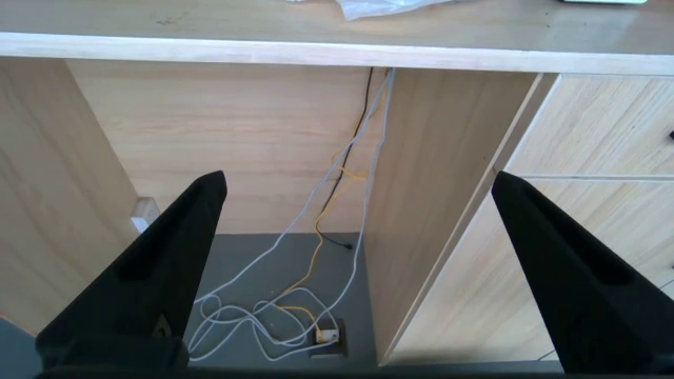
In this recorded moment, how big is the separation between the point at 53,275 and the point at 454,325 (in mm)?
851

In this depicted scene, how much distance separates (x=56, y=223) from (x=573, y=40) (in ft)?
3.09

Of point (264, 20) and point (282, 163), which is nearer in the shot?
point (264, 20)

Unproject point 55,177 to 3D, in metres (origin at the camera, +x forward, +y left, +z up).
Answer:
(0.747, 0.588, 0.045)

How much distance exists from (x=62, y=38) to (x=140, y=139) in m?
0.70

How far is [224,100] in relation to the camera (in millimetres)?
852

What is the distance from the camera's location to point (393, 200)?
2.745 feet

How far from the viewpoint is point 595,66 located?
1.032ft

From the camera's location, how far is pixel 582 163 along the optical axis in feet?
1.41

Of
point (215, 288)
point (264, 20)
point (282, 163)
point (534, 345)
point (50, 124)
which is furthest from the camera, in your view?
point (215, 288)

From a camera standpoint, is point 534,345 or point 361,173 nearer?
point 534,345

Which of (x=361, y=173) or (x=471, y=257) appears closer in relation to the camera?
(x=471, y=257)

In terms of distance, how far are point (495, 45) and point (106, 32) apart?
13.17 inches

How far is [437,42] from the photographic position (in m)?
0.31

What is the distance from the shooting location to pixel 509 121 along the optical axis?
0.37 metres

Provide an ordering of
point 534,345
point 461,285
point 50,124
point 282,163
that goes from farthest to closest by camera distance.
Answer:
point 282,163 → point 534,345 → point 50,124 → point 461,285

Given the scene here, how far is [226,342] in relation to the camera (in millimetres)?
1035

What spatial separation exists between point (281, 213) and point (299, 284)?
0.787 feet

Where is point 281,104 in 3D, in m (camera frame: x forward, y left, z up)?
(0.861, 0.126, 0.229)

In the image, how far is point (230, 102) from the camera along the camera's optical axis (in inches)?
33.76

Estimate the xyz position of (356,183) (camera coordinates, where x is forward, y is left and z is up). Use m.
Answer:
(1.063, -0.071, 0.043)

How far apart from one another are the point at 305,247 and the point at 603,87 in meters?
0.98

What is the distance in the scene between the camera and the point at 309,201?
3.699 feet
